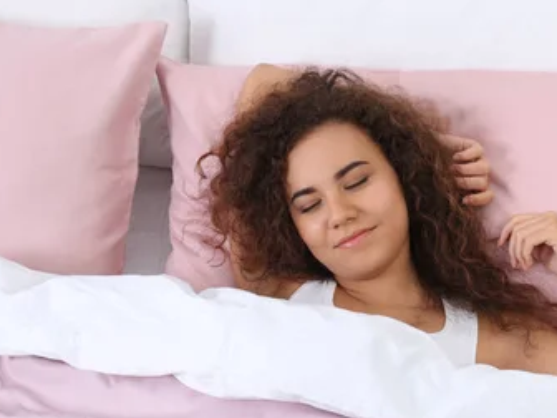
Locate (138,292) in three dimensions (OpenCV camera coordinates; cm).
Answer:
(-16, 10, 120)

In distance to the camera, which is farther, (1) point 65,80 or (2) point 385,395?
(1) point 65,80

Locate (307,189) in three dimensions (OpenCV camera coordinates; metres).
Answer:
(0.04, -0.02, 1.28)

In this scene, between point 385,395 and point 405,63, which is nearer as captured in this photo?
point 385,395

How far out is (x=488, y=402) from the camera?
1.03 m

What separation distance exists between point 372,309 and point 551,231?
0.26 metres

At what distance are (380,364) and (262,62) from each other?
2.06 feet

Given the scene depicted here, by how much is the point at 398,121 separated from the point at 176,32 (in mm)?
470

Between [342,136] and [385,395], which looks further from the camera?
[342,136]

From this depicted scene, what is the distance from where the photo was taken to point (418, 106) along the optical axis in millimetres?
1392

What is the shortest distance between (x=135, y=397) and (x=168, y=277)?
0.15 metres

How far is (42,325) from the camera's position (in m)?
1.19

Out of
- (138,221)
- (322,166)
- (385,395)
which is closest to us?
(385,395)

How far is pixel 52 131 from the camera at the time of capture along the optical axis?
1399 mm

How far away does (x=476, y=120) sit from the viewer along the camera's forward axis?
4.52 ft

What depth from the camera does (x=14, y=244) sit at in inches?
54.8

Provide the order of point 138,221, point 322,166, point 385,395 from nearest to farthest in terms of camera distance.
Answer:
point 385,395
point 322,166
point 138,221

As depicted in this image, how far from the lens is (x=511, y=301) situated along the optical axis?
4.25 feet

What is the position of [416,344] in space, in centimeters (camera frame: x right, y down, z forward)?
(15, 15, 110)

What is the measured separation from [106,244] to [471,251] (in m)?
0.50

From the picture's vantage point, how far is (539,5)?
4.74 feet

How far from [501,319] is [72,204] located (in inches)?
23.6

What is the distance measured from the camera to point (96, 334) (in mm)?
1168
